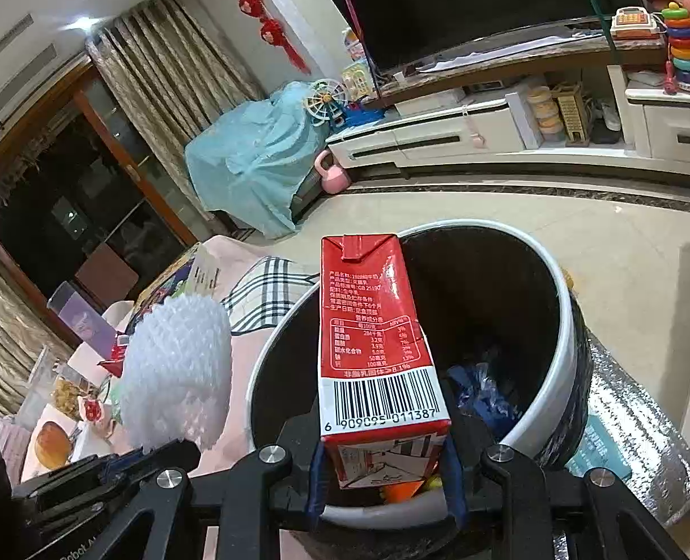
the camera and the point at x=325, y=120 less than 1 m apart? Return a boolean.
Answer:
false
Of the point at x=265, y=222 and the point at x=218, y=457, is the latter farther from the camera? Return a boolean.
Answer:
false
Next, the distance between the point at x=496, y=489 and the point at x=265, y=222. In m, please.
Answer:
2.05 m
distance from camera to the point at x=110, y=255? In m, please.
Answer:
3.31 m
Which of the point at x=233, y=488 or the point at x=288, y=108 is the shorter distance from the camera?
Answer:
the point at x=233, y=488
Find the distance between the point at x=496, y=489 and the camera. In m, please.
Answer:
0.06 m
